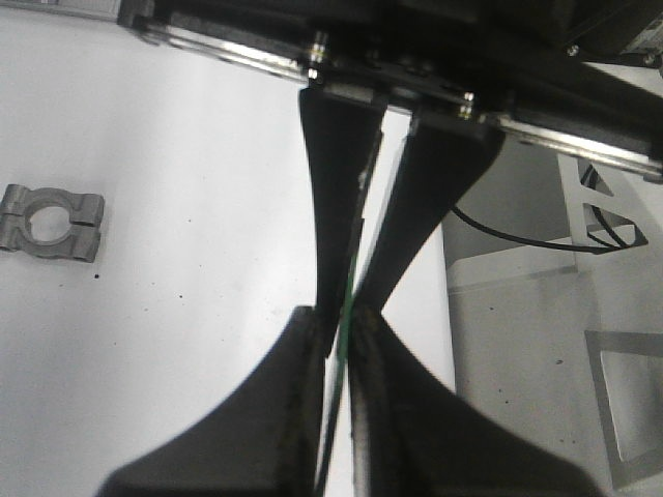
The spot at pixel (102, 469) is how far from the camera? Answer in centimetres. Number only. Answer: 26.1
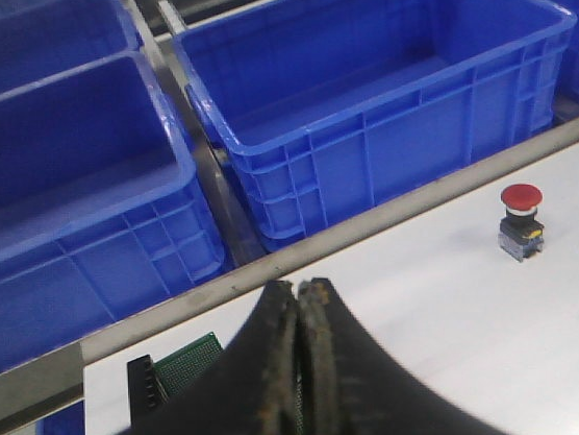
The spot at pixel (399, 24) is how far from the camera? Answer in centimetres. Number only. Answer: 84.0
